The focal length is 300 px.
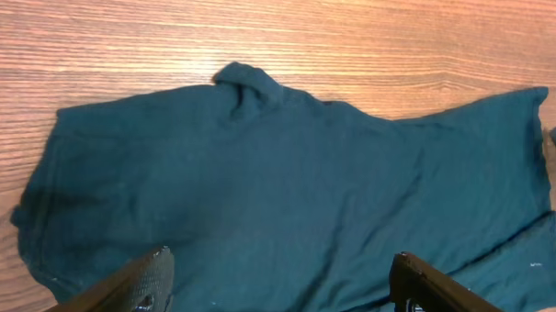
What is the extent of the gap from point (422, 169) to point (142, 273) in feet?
1.175

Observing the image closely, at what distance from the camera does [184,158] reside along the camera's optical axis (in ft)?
0.853

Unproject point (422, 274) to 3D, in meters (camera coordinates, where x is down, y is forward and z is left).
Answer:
(0.030, 0.075, -0.037)

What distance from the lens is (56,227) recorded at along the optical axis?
0.727 feet

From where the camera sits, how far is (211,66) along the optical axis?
27.3cm

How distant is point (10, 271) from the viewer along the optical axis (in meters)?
0.213

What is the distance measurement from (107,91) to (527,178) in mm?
567

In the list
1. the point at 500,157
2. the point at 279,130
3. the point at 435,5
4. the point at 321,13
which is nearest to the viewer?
the point at 279,130

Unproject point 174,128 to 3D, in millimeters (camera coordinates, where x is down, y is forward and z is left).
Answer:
(-23, 258, 89)

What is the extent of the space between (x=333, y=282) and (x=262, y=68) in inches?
9.02

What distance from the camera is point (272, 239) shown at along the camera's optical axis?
0.935ft

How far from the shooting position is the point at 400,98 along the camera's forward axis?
1.172ft

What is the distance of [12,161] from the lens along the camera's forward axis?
216 millimetres

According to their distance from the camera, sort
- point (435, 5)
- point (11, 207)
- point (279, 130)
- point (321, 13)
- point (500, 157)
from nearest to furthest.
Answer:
point (11, 207) < point (279, 130) < point (321, 13) < point (435, 5) < point (500, 157)

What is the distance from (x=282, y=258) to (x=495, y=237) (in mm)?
328

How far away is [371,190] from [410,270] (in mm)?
261

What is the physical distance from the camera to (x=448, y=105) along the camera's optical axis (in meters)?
0.389

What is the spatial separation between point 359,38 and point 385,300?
0.299 m

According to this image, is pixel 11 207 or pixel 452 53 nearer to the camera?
pixel 11 207

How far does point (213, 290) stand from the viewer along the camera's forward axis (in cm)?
26.2

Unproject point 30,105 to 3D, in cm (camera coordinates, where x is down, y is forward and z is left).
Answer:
(-3.8, 22.2, 18.2)

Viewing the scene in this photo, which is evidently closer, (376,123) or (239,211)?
(239,211)

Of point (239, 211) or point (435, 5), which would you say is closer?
point (239, 211)
